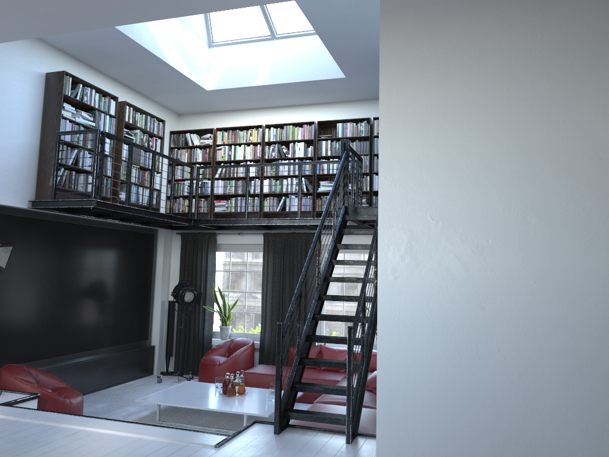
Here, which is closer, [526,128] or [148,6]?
[526,128]

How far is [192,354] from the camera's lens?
344 inches

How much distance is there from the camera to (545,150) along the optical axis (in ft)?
10.6

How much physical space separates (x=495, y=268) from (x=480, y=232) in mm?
231

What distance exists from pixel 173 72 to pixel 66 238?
273cm

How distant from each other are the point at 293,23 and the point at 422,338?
5696 mm

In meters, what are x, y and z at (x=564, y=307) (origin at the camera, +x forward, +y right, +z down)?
(3.10, 1.53, 0.59)

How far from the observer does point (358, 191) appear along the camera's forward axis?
26.4 ft

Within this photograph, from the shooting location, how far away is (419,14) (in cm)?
360

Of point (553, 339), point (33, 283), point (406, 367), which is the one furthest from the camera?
point (33, 283)

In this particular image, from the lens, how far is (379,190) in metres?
3.53

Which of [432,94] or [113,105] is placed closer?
[432,94]

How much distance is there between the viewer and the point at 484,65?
3.42 metres

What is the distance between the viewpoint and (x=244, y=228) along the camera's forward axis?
8818mm

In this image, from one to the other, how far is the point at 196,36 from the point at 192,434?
5907mm

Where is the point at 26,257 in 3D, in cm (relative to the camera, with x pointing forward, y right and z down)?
(642, -339, 61)

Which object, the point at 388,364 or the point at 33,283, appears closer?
the point at 388,364

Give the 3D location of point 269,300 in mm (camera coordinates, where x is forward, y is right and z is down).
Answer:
(8461, -559, 1490)

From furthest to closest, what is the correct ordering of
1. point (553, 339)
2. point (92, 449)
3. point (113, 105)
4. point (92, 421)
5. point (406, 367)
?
point (113, 105), point (92, 421), point (92, 449), point (406, 367), point (553, 339)

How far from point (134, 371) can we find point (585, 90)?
7.46 m

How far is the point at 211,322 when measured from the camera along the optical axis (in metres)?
8.77

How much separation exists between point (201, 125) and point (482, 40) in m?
6.66

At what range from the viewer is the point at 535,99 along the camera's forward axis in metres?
3.30
